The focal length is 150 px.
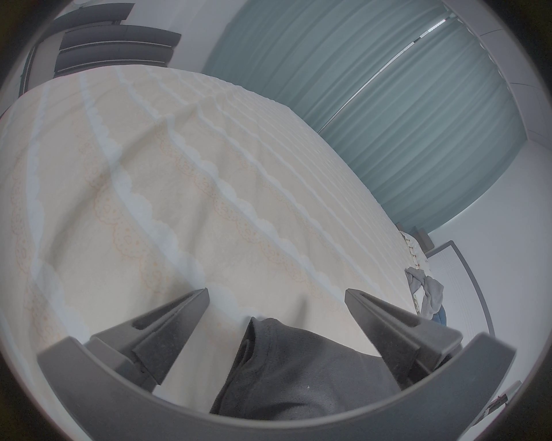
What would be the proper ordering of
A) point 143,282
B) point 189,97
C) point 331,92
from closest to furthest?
point 143,282 < point 189,97 < point 331,92

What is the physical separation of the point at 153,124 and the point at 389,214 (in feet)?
6.126

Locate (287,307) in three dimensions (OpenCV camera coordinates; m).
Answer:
(0.010, 0.071, 0.112)

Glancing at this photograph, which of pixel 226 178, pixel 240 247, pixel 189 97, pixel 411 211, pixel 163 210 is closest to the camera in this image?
pixel 163 210

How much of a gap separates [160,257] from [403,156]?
1.697 m

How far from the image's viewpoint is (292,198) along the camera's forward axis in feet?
0.676

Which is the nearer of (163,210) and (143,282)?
(143,282)

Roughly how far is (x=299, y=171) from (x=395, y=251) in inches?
23.17

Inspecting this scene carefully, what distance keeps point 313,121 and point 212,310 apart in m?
1.539

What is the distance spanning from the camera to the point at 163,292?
6.6 cm

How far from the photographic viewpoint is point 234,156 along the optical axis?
17.6 centimetres

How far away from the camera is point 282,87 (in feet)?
3.633

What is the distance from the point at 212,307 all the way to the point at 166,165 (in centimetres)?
11.9

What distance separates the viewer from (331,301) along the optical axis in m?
0.146

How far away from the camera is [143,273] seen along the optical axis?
0.063 m

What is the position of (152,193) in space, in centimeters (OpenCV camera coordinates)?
(-9.0, -2.0, 8.9)

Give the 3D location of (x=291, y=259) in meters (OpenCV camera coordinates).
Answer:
(0.016, 0.038, 0.142)

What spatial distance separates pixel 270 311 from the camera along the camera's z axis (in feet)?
0.332

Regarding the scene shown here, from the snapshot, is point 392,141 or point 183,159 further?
point 392,141

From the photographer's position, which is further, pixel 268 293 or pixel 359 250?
pixel 359 250

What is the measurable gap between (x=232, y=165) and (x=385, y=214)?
1271 mm

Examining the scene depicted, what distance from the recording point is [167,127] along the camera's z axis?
0.128 m

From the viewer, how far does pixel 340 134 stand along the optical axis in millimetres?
1175
